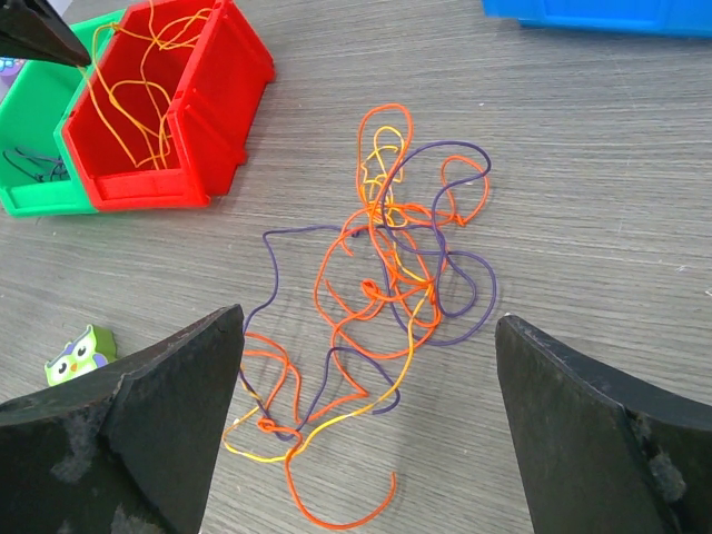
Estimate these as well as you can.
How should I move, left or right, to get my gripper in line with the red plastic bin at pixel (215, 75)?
Left.
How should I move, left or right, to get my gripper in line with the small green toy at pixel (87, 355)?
Left.
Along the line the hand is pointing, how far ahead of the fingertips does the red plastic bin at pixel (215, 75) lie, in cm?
26 centimeters.
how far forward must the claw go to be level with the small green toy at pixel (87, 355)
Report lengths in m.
0.09 meters.
